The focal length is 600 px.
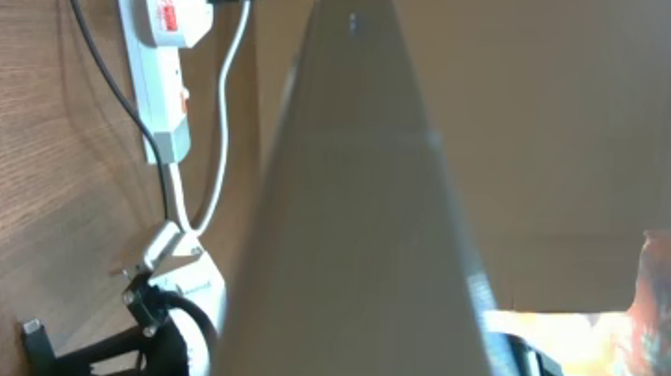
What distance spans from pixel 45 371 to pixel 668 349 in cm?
287.6

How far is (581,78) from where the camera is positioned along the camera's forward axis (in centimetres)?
91.0

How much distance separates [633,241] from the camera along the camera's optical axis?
982mm

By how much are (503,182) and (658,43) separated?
0.309m

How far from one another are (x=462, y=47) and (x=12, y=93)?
2.287ft

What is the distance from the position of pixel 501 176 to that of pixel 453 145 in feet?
0.311

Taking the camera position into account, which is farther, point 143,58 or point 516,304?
point 516,304

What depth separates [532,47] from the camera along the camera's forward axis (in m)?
0.898

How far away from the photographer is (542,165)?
37.10 inches

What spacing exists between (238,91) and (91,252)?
435 mm

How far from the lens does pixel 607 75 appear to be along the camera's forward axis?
0.909 meters

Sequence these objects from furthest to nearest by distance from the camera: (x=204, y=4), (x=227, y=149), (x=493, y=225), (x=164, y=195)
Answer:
(x=493, y=225)
(x=227, y=149)
(x=164, y=195)
(x=204, y=4)

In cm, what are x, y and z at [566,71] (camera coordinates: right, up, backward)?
(35.0, 17.6, -90.6)

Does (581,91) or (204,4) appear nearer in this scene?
(204,4)

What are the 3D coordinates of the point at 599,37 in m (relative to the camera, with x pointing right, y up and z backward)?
(0.396, 0.224, -0.895)

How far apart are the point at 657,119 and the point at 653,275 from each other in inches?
73.84

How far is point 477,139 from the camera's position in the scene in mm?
930

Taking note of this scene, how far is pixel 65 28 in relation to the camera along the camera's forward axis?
371 millimetres

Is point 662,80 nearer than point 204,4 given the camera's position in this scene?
No

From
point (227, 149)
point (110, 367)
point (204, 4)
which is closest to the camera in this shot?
point (110, 367)

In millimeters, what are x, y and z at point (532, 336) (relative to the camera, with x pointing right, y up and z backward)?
(869, -652, -2575)

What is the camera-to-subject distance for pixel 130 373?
299 millimetres

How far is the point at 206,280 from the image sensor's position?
30.2 cm
